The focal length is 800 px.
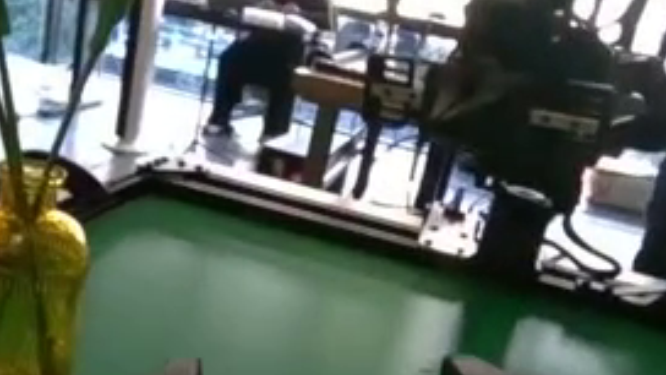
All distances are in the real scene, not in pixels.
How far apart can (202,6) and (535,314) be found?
379.6cm

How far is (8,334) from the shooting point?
1.190 feet

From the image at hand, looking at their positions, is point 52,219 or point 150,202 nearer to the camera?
point 52,219

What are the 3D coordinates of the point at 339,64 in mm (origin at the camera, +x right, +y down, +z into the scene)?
(8, -321, 2162)

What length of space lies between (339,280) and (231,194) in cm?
18.8

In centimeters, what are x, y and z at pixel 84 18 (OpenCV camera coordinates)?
(-144.5, -97.2, 455.1)

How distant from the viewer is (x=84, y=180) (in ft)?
2.26

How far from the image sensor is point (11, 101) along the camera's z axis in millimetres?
346

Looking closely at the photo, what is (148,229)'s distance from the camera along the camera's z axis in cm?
69.6

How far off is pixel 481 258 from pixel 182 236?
28.1cm

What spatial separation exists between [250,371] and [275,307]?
0.10 metres

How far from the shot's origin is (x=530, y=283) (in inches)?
29.83

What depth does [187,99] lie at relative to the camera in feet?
14.98

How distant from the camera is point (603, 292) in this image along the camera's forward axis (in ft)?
2.45

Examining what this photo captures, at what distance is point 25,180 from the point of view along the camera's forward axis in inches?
14.23

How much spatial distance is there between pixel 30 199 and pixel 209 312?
220 mm

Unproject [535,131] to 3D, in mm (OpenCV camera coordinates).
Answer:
(140, -38, 585)

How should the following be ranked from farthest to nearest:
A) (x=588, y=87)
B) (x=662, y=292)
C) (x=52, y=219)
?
(x=662, y=292) > (x=588, y=87) > (x=52, y=219)

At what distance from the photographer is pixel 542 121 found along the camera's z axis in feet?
1.91

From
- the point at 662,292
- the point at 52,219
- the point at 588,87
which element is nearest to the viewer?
the point at 52,219

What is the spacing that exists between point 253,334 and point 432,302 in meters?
0.19

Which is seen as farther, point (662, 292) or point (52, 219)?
point (662, 292)

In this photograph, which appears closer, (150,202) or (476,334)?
(476,334)
